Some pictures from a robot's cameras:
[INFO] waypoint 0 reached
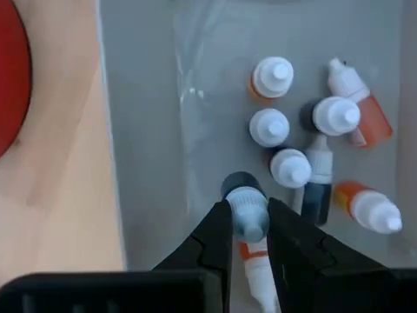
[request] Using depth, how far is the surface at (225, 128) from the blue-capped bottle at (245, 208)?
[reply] 7.6 centimetres.
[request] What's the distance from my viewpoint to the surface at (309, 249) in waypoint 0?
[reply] 6.5 centimetres.
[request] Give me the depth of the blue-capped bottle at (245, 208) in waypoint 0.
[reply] 9.4 centimetres.
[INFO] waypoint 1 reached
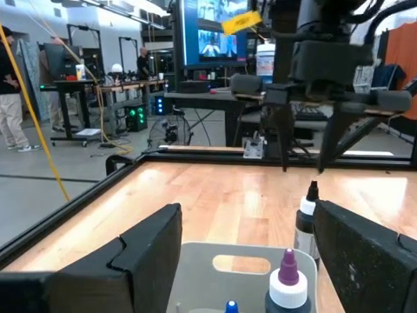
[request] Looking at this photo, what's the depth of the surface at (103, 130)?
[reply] 419.3 centimetres.
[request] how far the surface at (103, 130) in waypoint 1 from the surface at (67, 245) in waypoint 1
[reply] 403.5 centimetres.
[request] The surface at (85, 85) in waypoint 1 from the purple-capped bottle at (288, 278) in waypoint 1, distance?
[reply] 399.3 centimetres.
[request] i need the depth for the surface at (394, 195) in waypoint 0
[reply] 15.8 centimetres.
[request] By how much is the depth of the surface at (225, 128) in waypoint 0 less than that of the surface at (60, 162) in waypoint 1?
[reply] 325.5 centimetres.
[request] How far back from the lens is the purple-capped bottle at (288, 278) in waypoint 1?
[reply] 19.9 centimetres.
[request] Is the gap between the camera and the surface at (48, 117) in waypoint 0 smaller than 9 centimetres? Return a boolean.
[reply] False
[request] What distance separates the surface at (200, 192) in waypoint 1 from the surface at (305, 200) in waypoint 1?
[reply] 29.7 centimetres.
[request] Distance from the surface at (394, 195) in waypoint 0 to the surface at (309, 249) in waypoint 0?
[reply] 12.5 centimetres.
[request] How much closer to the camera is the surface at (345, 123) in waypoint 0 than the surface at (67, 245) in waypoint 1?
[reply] 29.3 centimetres.
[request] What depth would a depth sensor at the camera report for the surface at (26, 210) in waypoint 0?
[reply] 18.1 centimetres.
